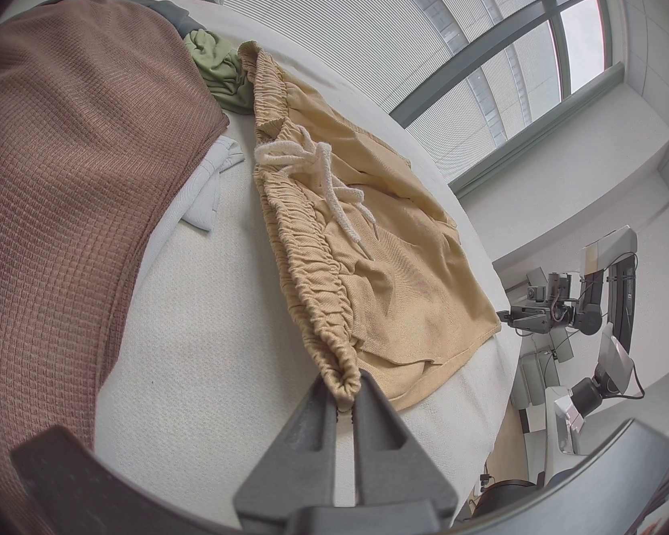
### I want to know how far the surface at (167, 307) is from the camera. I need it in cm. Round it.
About 8 centimetres

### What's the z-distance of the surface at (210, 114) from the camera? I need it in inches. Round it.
About 5 inches

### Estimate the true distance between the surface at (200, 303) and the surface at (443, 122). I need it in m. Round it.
About 1.77 metres

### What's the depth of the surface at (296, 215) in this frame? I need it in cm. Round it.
About 11 centimetres

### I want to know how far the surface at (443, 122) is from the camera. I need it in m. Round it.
About 1.21 metres

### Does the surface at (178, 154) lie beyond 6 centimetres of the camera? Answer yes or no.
Yes

